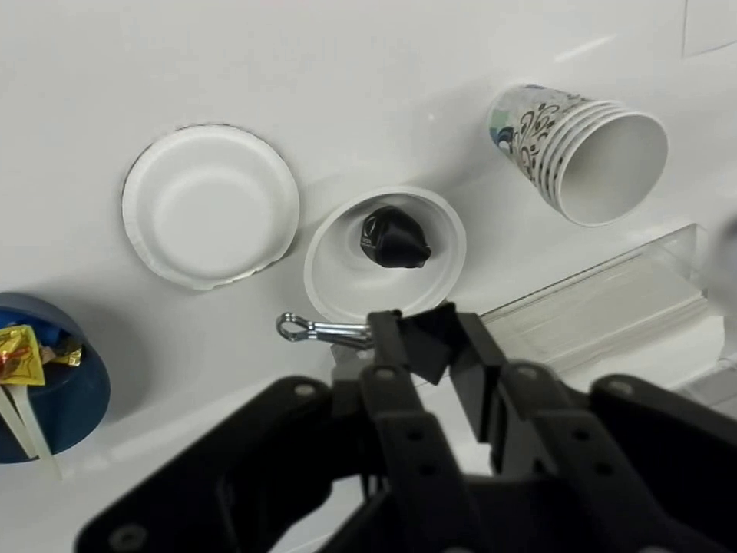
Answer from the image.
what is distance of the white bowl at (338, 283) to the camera 553 mm.
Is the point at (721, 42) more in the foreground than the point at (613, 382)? No.
